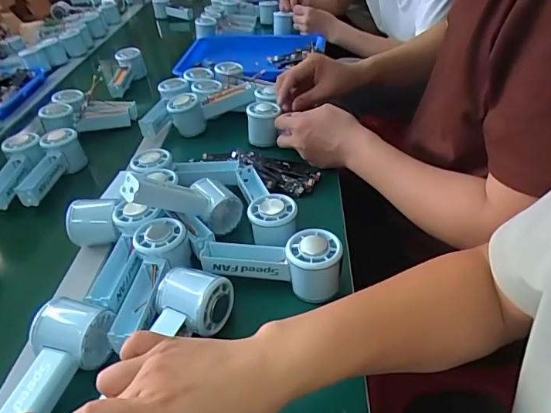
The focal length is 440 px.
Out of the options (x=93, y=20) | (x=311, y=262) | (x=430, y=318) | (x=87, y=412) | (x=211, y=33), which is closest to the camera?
(x=87, y=412)

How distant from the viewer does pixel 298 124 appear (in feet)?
2.053

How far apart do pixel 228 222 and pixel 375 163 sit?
20.4cm

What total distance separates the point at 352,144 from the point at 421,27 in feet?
2.390

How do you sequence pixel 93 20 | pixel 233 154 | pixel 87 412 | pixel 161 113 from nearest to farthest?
pixel 87 412, pixel 233 154, pixel 161 113, pixel 93 20

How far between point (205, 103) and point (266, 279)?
0.401 meters

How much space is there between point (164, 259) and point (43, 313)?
123mm

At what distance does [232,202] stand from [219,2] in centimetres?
90.6

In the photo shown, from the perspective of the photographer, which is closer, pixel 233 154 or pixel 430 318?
pixel 430 318

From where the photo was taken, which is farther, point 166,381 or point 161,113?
point 161,113

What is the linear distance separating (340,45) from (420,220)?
0.750 metres

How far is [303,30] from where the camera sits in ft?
3.641

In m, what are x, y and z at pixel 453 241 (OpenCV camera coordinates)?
(0.197, 0.039, 0.482)

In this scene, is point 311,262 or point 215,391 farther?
point 311,262

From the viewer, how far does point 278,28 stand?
1.131 metres

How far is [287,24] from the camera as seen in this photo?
3.612 ft

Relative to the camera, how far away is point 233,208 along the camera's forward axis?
0.545 meters

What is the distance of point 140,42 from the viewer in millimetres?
1526

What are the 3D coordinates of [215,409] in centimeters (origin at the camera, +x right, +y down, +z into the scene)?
(-4.0, 13.4, 28.7)

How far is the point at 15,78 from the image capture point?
94.9 centimetres

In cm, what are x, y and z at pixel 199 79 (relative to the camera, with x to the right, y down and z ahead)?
(-14.1, -23.7, 81.2)

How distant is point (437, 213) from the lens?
0.482 m

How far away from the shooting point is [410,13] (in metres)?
1.224
